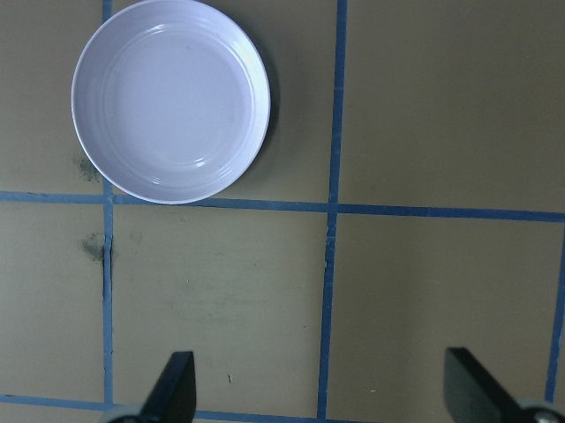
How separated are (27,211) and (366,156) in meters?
0.37

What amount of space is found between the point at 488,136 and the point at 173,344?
398mm

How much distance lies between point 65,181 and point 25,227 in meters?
0.07

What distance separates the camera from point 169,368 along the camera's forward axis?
130mm

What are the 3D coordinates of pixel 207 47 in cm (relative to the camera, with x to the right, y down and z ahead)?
(-8.1, -16.5, 41.4)

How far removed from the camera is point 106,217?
17.36 inches

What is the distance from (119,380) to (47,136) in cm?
28.1

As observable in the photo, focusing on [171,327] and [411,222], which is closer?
[411,222]

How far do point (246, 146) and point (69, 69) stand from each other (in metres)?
0.21

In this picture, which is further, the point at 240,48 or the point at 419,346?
the point at 419,346

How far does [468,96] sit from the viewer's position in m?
0.41

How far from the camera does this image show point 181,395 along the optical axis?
12.6 cm

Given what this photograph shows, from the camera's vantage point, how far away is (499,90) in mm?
404

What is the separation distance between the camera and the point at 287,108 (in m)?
0.42

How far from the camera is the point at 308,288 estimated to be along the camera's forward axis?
43.4 cm

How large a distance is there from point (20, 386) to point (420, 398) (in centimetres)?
45.2

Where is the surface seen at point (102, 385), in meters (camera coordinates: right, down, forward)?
(-0.209, 0.200, 0.460)

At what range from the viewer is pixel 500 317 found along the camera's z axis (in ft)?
1.39

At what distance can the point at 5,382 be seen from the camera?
46.8cm

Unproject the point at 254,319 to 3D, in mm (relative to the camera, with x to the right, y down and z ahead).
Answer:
(-35, 120, 441)

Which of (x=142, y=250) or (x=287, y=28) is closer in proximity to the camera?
(x=287, y=28)
